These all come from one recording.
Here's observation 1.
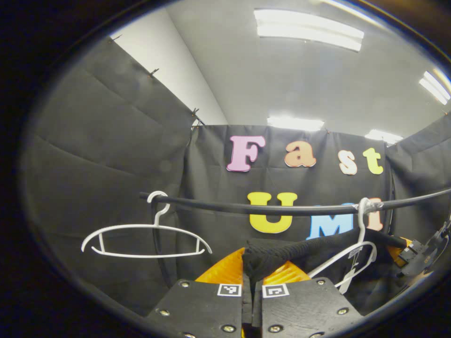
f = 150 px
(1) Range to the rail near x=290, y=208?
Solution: 0.224 m
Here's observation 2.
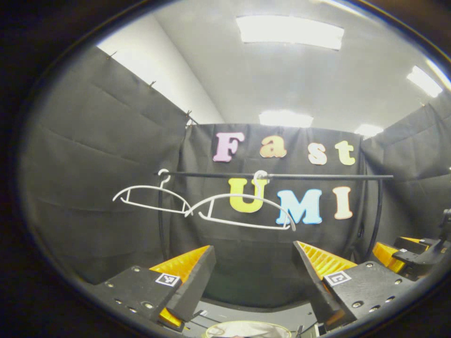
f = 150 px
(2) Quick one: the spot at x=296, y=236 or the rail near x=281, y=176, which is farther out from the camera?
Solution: the spot at x=296, y=236
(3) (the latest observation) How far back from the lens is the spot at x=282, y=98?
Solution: 2.492 m
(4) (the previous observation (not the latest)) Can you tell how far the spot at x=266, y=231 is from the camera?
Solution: 0.839 m
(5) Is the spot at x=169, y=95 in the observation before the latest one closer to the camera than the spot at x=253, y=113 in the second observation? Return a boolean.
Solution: true
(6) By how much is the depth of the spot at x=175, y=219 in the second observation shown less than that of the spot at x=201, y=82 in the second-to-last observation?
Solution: 0.799 m
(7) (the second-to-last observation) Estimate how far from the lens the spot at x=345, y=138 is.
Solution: 0.989 m
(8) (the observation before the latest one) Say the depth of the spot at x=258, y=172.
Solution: 1.062 m
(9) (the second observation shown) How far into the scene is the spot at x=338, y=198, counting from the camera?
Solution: 0.942 m
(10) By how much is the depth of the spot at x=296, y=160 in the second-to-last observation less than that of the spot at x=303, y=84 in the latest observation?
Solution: 0.926 m
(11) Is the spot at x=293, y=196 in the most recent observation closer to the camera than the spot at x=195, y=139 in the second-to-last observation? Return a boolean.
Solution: true
